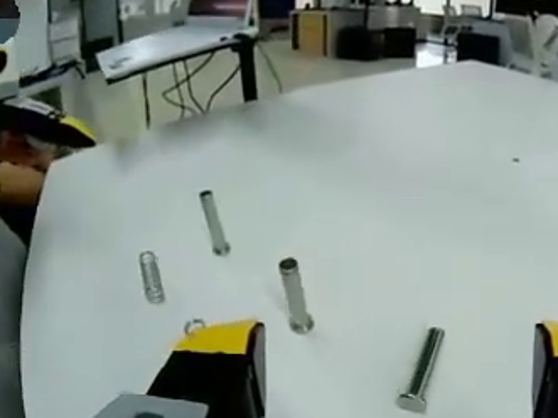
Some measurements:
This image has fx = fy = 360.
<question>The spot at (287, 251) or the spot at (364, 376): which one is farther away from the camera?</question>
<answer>The spot at (287, 251).</answer>
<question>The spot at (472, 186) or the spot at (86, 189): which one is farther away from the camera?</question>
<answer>The spot at (86, 189).</answer>
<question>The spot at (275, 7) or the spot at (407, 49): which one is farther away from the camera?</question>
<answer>The spot at (275, 7).</answer>
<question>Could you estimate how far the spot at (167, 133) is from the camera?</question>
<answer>That's 0.604 metres.</answer>
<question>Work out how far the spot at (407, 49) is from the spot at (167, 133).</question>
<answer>The distance is about 4.868 metres.</answer>
